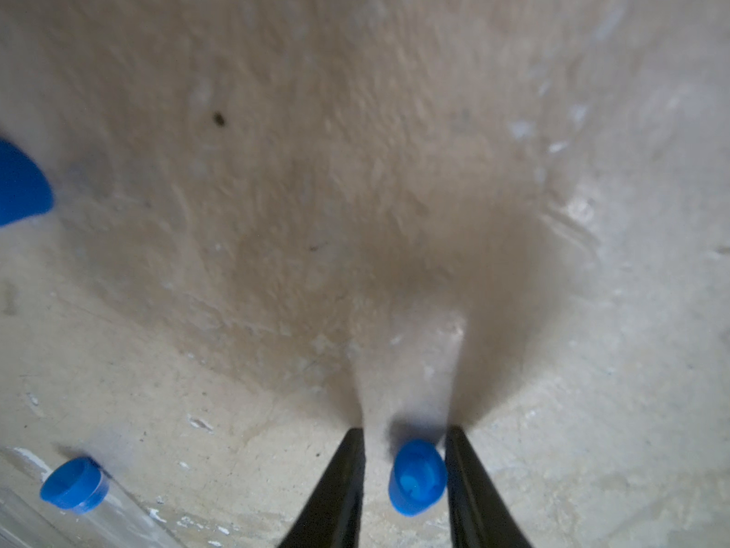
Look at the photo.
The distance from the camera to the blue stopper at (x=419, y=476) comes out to 3.6 in.
